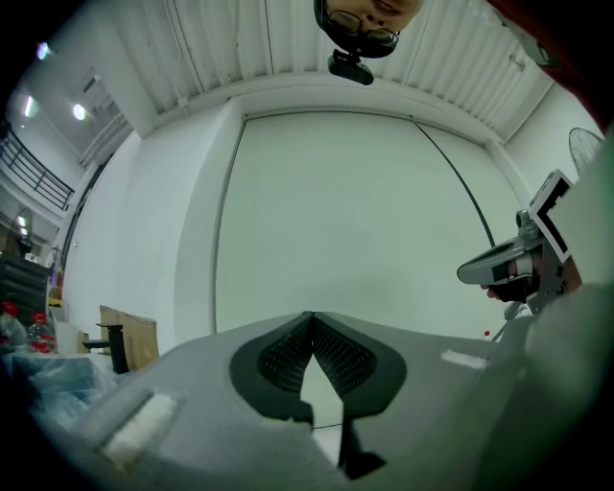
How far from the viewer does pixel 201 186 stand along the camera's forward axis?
528 millimetres

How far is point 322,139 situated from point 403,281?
37.95 inches

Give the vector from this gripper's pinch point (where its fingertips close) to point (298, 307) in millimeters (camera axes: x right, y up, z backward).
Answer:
(-38, -193, -405)

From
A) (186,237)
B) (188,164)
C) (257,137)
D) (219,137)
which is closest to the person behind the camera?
(186,237)

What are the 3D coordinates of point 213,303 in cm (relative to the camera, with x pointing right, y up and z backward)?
(-38.5, -25.5, -51.0)

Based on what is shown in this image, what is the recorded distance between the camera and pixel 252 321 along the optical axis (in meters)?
0.494

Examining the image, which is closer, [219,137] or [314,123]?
[219,137]

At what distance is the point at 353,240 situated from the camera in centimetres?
60.1

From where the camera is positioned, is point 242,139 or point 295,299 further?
point 242,139

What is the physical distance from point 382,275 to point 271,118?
4.631 feet

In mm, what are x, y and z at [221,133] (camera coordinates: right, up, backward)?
(-508, 643, -664)

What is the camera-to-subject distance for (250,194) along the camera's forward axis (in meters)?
0.698

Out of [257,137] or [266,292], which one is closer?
[266,292]

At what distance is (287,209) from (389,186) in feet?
1.873

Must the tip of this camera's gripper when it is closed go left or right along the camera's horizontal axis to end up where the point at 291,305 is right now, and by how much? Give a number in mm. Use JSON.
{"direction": "left", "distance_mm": 67}

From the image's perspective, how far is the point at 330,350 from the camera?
3.32 inches

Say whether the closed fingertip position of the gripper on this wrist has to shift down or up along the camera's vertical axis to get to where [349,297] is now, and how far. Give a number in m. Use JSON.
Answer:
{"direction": "down", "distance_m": 0.162}

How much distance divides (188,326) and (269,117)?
4.934ft

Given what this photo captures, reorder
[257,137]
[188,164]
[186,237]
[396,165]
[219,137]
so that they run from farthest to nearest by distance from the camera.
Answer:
[257,137], [396,165], [219,137], [188,164], [186,237]

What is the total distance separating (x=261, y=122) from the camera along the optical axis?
38.28 inches

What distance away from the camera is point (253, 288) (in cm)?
54.0

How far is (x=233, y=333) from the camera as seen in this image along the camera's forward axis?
0.239 feet

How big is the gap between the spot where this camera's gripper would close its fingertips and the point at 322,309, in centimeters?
45.1

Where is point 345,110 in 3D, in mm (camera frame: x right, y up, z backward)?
(356, 1201, -1028)

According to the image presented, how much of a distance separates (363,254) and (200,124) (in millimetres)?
1369

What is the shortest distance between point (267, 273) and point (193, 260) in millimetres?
287

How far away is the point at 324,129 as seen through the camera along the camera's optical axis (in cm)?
89.9
